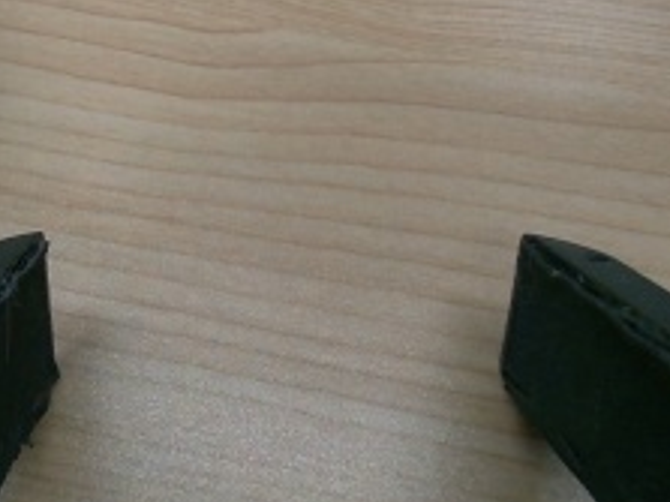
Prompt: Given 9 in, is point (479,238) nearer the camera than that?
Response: Yes.

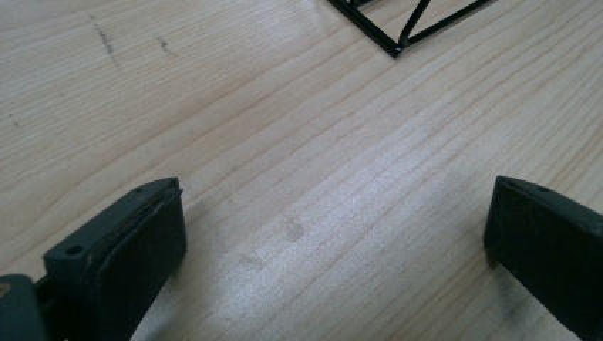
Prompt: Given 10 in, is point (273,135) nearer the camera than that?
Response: Yes.

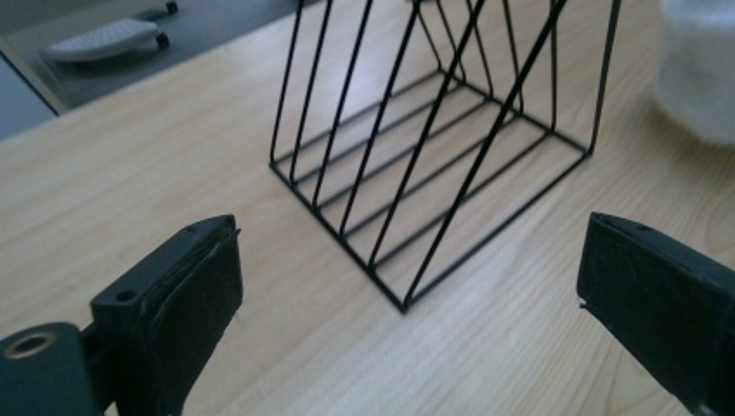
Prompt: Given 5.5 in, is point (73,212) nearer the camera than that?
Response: No.

